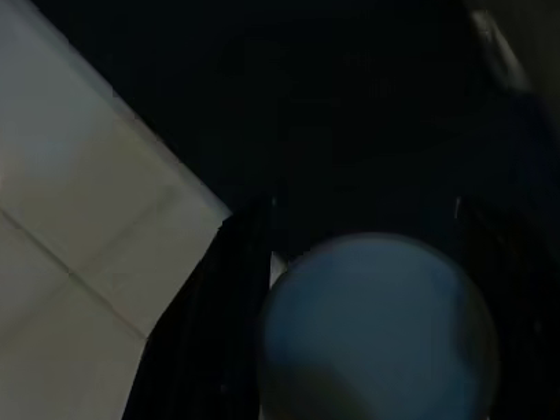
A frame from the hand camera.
How far would I have to move to get from the surface at [430, 361] to the surface at [471, 411] in a straight line? Give it in m.
Answer: 0.008 metres
What is the distance between the surface at [489, 225] and the surface at [121, 304], measured point to point?
(a) 1.270 metres
(b) 0.693 metres
Answer: (b)
Depth estimate for the surface at [323, 272], please.
(a) 0.165 metres
(b) 0.089 metres
(c) 0.048 metres
(d) 0.309 metres
Answer: (b)
Is the surface at [471, 411] nearer the camera than the surface at [121, 304], or is it the reverse?
(a) the surface at [121, 304]
(b) the surface at [471, 411]
Answer: (b)
depth of the surface at [150, 191]
(a) 0.423 metres
(b) 0.646 metres
(c) 0.986 metres
(d) 0.277 metres
Answer: (b)
Please estimate how far the surface at [150, 191] lies from the surface at [323, 272].
(a) 1.069 metres
(b) 0.578 metres
Answer: (b)
